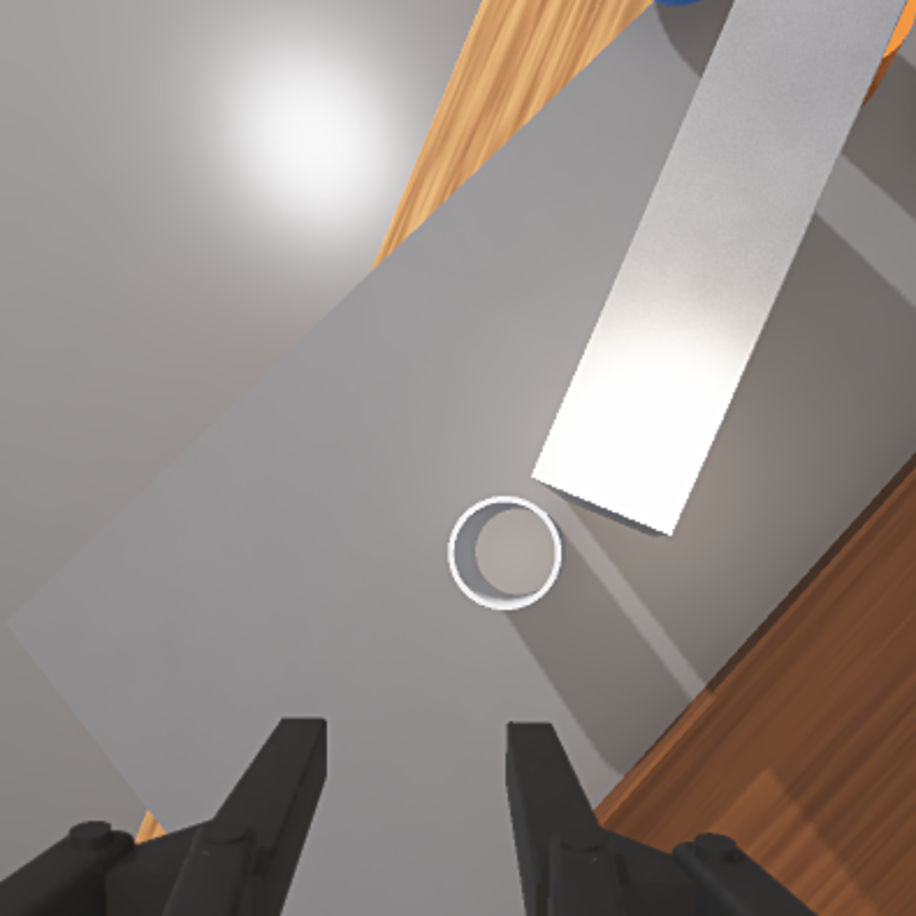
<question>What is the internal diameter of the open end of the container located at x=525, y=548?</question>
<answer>4.2cm</answer>
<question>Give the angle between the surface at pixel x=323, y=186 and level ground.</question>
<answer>0 degrees</answer>
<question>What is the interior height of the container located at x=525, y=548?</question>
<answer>5.3cm</answer>
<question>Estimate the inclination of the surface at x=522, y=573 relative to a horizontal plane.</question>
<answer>0 degrees</answer>
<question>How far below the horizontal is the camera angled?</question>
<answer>79 degrees</answer>
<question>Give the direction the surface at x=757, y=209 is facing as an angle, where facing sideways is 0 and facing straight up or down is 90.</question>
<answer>90 degrees</answer>
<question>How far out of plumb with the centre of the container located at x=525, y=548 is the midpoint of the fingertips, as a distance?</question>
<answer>3.3cm</answer>
